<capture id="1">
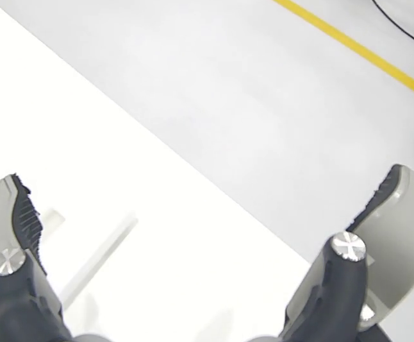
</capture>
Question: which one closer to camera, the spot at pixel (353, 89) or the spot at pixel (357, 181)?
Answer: The spot at pixel (357, 181)

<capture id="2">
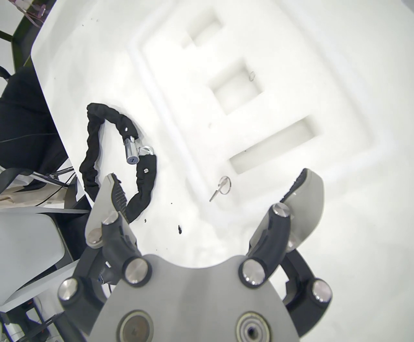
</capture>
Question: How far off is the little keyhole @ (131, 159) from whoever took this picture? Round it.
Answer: 24cm

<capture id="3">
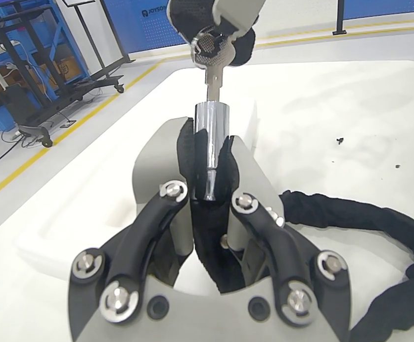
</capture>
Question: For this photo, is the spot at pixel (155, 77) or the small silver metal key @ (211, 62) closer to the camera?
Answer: The small silver metal key @ (211, 62)

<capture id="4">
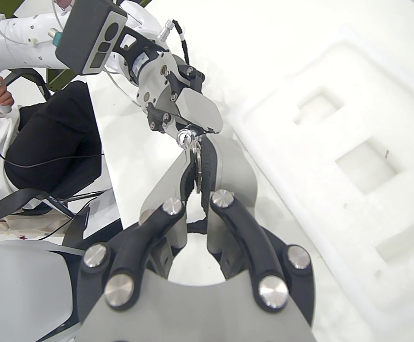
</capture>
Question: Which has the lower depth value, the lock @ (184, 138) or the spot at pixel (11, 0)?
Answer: The lock @ (184, 138)

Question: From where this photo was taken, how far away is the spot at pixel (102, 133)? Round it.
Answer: 48cm

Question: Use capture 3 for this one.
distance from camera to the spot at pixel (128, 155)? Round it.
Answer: 33cm

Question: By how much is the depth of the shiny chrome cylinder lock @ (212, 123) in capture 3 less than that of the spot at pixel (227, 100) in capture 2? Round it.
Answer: 7cm

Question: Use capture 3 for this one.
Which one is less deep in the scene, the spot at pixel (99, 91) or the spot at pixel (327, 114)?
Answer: The spot at pixel (327, 114)

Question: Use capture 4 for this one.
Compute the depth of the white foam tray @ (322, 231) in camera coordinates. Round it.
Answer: 24cm

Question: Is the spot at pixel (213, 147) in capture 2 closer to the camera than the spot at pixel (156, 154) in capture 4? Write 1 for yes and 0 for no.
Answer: 1

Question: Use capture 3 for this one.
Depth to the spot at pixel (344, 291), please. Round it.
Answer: 7cm

